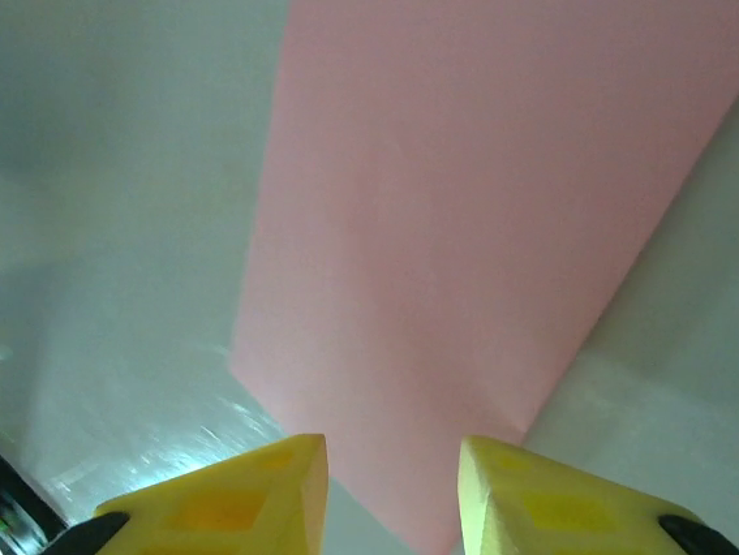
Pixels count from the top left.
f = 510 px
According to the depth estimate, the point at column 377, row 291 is 0.137 meters from the camera.
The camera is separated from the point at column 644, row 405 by 0.105 meters.
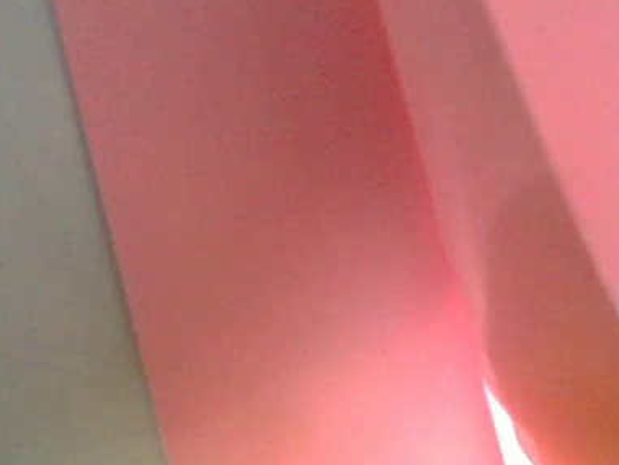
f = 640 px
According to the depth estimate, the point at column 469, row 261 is 0.108 meters from the camera.
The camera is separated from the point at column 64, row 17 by 0.071 meters.
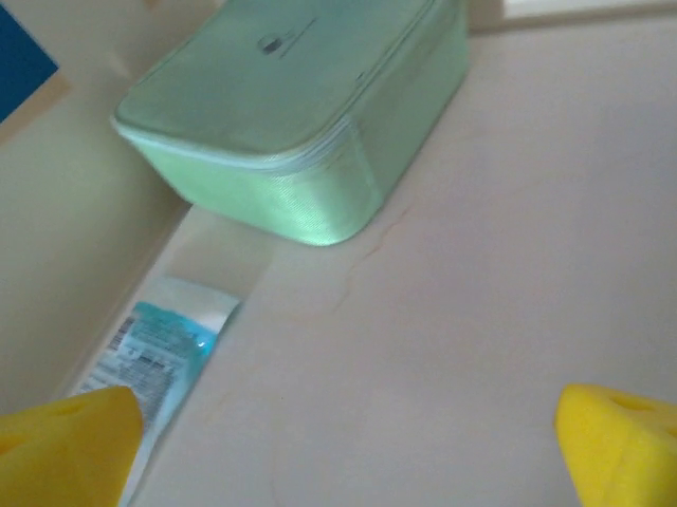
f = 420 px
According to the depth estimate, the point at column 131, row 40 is 0.386 meters from the camera.
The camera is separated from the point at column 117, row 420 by 0.086 meters.
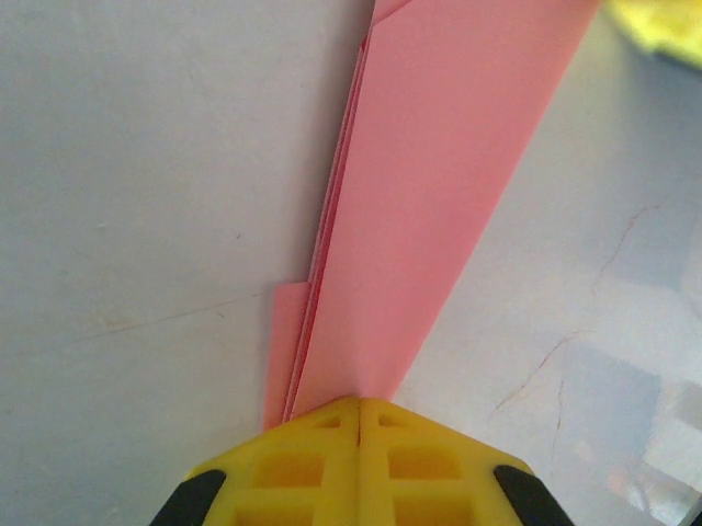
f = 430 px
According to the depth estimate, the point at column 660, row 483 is 0.256 meters from the camera.
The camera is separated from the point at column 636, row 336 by 0.178 meters.
